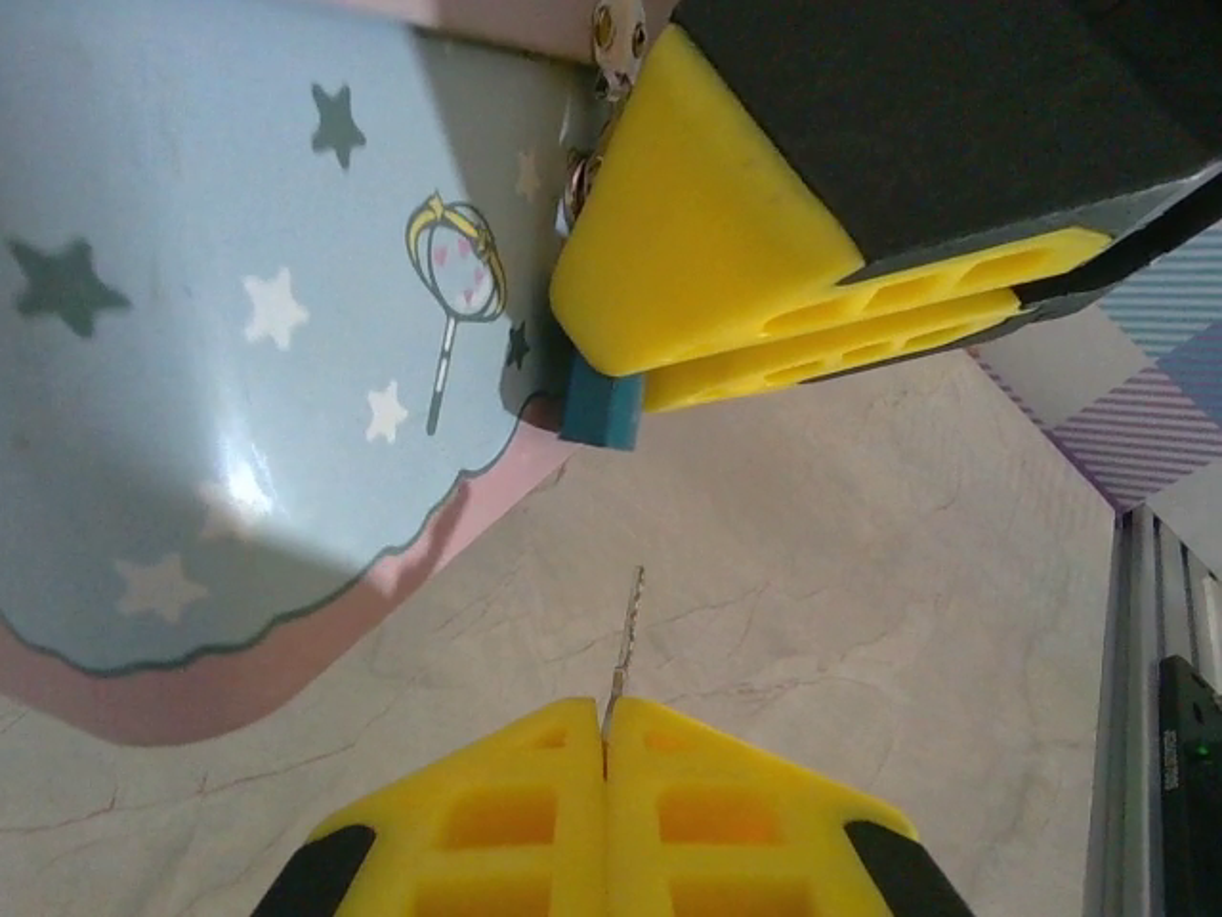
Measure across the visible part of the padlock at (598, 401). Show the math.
Physical size ≈ 1.2 cm
Opposite edges: (563, 395), (642, 409)
Size in pixels = √((642 - 563)² + (409 - 395)²) = 80 px
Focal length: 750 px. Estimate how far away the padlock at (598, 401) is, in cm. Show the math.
Depth = focal length × physical size / size in pixels = 750 × 1.2 / 80 = 11.2 cm
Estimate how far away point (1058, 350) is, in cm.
61.2
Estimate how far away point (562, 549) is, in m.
0.231
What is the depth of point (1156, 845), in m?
0.318
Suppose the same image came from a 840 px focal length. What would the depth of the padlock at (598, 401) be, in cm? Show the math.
Depth = focal length × physical size / size in pixels = 840 × 1.2 / 80 = 12.6 cm
